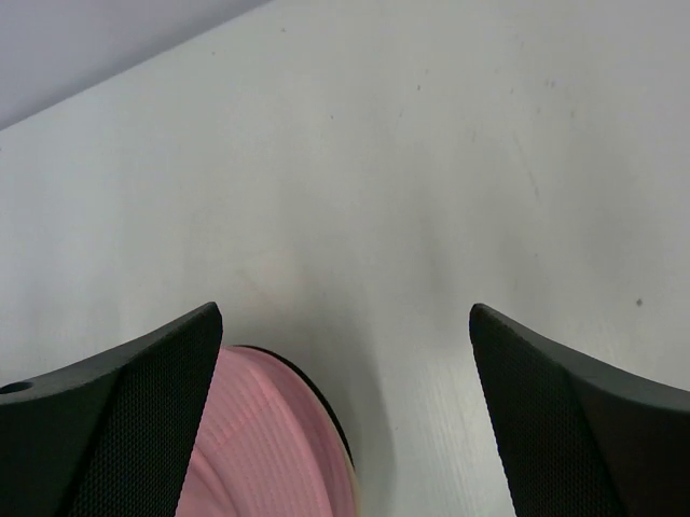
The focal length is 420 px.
[request] Tell me the distance from the camera to the surface at (419, 382).
[reply] around 39.0 cm
[request] Relative to the camera, is the surface at (565, 307) farther off than the surface at (59, 105)?
[reply] no
[request] What's the depth to the surface at (623, 435)?
[reply] around 6.6 cm
[request] Which is closest to the camera between the surface at (592, 246) and the surface at (204, 122)?
[reply] the surface at (592, 246)
[request] Compute the norm of the vector from the surface at (59, 105) to the surface at (204, 122).
[reply] around 28.8 cm
[request] Work out how far the surface at (624, 367) is from the camera's viewpoint.
[reply] around 33.6 cm
